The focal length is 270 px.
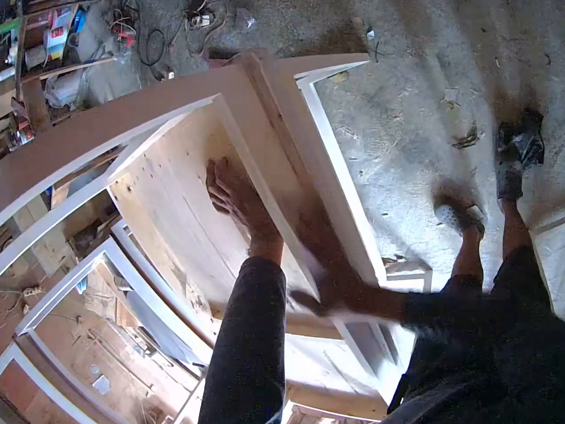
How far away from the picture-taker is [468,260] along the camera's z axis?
0.845 m

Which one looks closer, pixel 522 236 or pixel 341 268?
pixel 341 268

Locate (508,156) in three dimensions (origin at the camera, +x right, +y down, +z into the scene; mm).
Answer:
(882, -213, 776)

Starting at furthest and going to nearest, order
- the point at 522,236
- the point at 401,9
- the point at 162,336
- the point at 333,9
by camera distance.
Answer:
the point at 162,336, the point at 333,9, the point at 401,9, the point at 522,236

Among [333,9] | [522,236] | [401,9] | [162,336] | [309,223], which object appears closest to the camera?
[309,223]

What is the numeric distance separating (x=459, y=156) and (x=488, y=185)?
7.75 inches

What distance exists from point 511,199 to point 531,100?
1.397 ft

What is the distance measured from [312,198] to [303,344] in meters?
0.514

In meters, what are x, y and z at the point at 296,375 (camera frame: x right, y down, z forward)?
(0.036, 0.678, 0.975)

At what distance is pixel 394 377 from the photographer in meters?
0.575

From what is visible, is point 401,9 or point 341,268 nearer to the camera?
point 341,268

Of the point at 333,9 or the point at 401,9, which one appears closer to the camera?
the point at 401,9

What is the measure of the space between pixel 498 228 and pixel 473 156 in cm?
37.8

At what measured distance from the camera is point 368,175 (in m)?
1.185

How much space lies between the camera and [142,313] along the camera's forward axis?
141.7cm

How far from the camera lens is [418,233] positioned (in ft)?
3.967

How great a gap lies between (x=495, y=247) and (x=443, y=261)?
29.0 cm

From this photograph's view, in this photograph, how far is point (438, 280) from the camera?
1192mm

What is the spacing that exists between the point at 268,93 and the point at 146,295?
1252 millimetres

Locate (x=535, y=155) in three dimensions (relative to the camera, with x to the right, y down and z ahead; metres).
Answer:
(1.001, -0.219, 0.708)

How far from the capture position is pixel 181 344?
1362 mm

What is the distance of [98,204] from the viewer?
2208 mm

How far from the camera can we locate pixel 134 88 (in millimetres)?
1698
